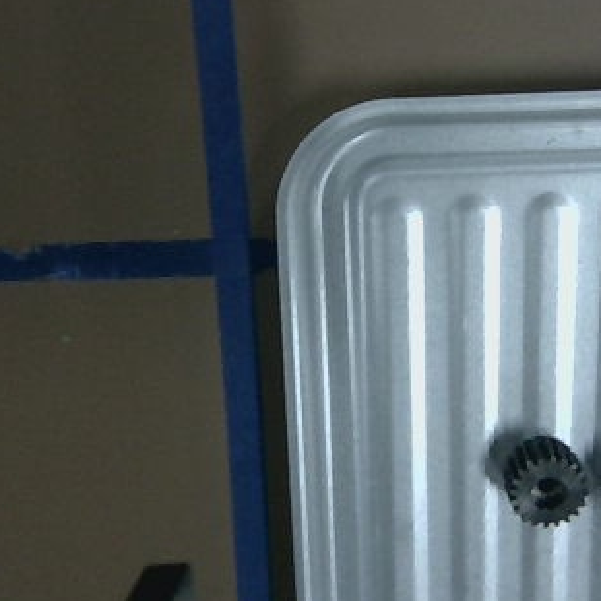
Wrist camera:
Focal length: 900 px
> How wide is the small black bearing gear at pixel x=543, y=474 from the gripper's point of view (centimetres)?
2cm
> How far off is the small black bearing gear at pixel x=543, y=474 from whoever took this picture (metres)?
0.24m
